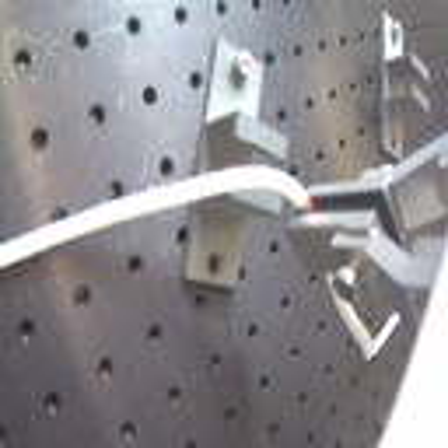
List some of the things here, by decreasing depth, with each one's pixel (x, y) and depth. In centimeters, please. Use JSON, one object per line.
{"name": "gray cable clip bracket", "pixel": [400, 68], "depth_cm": 25.2}
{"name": "gray cable clip bracket", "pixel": [232, 134], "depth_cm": 14.5}

